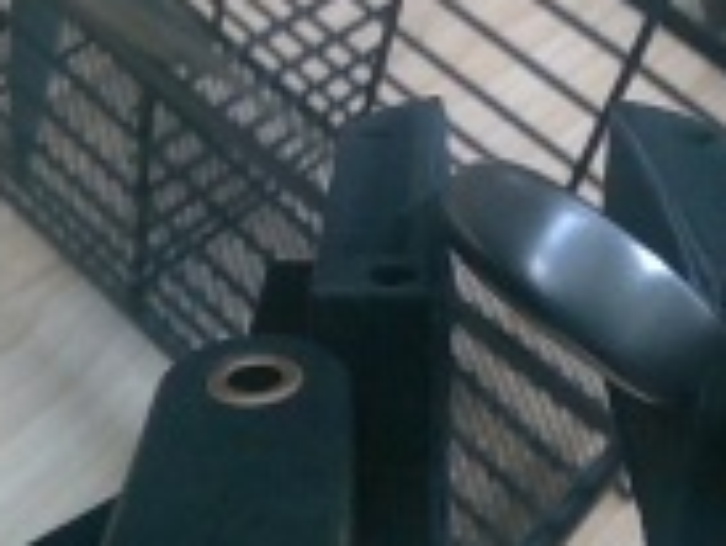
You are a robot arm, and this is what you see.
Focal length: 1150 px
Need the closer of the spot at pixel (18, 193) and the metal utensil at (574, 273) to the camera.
metal utensil at (574, 273)
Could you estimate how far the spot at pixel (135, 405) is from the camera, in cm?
29
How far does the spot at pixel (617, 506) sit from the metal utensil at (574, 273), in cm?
23
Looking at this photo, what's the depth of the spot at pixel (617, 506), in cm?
29
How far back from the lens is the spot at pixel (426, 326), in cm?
8
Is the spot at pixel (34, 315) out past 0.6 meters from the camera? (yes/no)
No.
